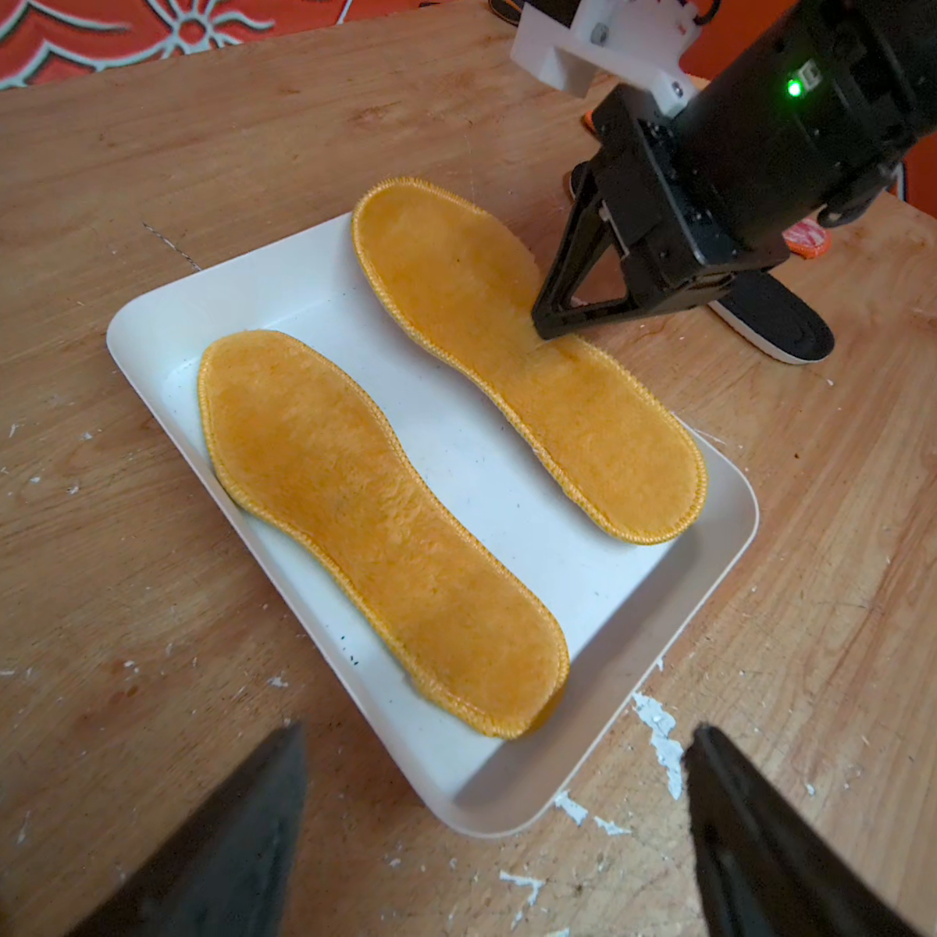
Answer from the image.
left/right distance from the fingertips to the amber fleece insole seen at (306, 454)
Give it in centimeters. Answer: left by 8.7
For this image, determine the depth of the amber fleece insole seen at (306, 454). Give it in centimeters. Answer: 25.0
